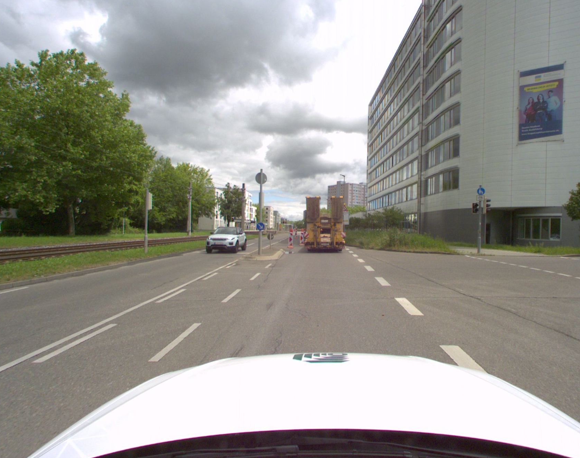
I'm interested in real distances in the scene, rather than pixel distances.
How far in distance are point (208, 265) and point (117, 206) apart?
129 feet

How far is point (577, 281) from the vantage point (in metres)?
8.64

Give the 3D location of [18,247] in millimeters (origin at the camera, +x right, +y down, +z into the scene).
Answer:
(-17055, 1133, 22660)

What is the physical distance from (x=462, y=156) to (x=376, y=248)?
16.8m

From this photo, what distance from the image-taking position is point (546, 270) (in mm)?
10864

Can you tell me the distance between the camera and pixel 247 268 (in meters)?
12.9

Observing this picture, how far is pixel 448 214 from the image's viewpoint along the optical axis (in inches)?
1340

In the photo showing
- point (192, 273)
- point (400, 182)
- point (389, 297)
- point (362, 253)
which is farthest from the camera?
point (400, 182)

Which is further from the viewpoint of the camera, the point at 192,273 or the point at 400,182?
the point at 400,182

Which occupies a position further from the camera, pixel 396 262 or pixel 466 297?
pixel 396 262

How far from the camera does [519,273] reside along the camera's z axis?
1013 cm

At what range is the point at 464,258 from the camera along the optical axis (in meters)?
15.8

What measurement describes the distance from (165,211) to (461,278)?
6937cm

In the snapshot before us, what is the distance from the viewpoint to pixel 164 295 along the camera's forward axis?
7.89 metres

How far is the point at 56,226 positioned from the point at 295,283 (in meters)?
47.6

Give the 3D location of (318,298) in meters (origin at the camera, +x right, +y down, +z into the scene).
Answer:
(0.64, 1.48, 7.23)

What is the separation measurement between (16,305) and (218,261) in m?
8.92

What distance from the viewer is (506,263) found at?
12925mm

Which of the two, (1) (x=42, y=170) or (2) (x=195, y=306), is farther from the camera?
(1) (x=42, y=170)

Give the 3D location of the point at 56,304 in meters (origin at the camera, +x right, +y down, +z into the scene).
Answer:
(-4.62, 1.49, 7.09)

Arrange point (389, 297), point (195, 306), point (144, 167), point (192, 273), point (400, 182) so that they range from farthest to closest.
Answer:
point (400, 182) > point (144, 167) > point (192, 273) > point (389, 297) > point (195, 306)

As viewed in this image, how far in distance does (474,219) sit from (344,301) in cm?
2936

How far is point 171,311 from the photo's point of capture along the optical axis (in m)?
6.34
